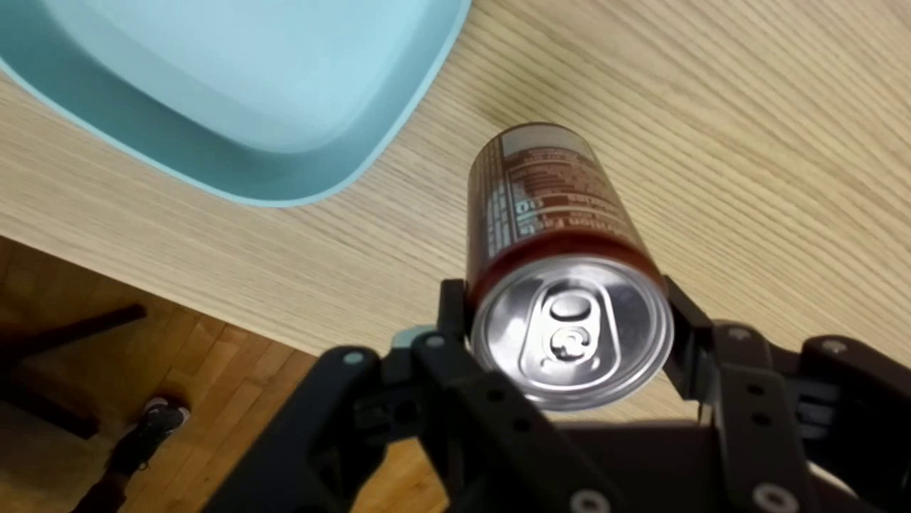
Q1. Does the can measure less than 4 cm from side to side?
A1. no

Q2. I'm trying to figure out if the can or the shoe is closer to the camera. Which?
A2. That would be the can.

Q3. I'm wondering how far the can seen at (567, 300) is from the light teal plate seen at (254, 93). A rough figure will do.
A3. Roughly 19 cm in a straight line.

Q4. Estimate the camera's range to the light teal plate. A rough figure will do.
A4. It's 25 cm away.

